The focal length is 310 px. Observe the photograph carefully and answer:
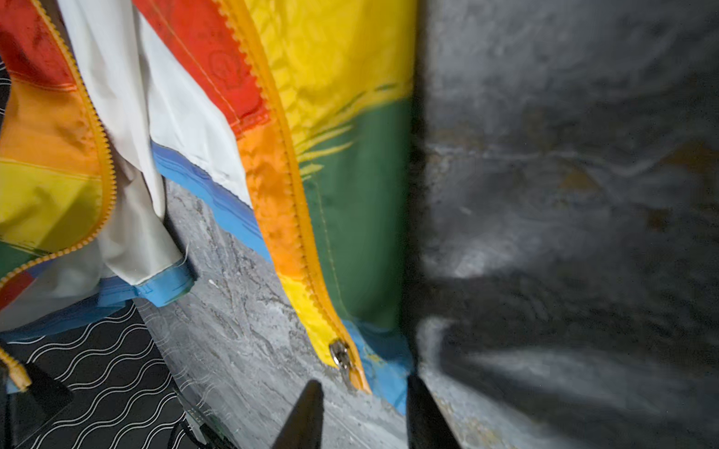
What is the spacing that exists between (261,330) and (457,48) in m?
0.19

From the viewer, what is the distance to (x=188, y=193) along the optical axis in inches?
7.57

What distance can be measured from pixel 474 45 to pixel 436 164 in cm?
2.5

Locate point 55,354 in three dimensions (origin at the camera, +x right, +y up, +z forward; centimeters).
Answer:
(-55.7, -22.3, 57.9)

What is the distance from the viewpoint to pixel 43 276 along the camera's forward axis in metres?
0.22

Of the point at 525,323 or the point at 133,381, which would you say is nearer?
the point at 525,323

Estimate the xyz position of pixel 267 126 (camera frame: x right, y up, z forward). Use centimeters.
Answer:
(-2.6, 2.6, 8.6)

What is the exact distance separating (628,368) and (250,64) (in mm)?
107

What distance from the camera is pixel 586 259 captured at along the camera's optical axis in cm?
6.1

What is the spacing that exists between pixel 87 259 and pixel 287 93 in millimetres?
252

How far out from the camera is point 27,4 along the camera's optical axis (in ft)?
0.59

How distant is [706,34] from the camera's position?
0.04 meters

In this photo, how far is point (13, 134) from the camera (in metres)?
0.21

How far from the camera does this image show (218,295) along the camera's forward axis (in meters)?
0.23

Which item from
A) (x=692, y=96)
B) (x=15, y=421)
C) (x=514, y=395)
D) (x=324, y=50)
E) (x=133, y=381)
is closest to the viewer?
(x=692, y=96)

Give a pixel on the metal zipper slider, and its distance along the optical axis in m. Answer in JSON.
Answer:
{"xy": [338, 355], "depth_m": 0.109}

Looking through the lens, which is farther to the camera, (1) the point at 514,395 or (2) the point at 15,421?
(2) the point at 15,421

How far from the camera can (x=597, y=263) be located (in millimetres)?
60
